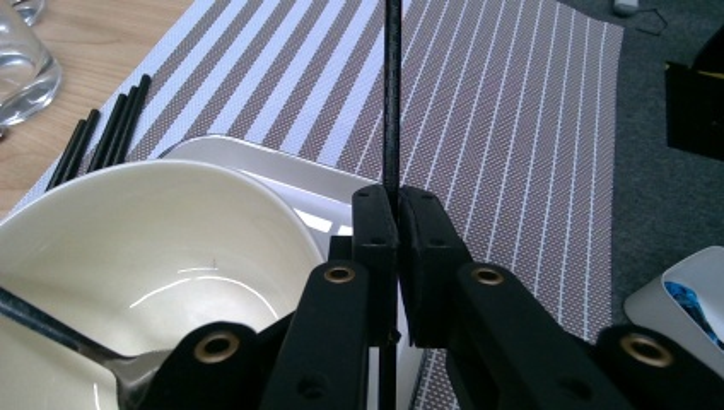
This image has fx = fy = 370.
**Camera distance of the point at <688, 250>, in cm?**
83.9 cm

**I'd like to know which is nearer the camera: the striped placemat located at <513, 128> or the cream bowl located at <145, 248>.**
the cream bowl

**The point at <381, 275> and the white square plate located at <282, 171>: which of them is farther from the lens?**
the white square plate located at <282, 171>

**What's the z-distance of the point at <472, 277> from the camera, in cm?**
7.1 cm

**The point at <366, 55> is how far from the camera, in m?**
0.244 m

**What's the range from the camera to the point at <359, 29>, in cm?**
25.5 cm

